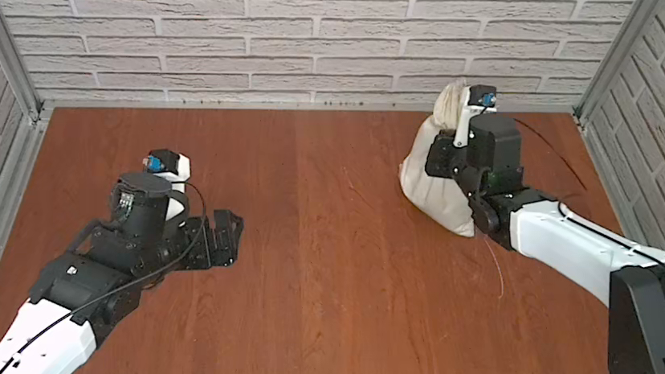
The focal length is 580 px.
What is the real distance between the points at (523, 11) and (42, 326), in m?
0.977
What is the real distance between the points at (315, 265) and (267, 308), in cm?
11.2
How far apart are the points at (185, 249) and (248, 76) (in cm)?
60.2
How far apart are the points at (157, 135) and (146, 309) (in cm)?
38.6
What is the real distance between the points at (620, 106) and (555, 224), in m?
0.680
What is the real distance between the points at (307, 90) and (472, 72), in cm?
34.4
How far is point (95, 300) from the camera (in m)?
0.519
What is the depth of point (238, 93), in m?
1.253
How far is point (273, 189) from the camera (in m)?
1.098
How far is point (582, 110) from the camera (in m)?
1.252
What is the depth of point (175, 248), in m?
0.659
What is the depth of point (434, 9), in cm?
108.7
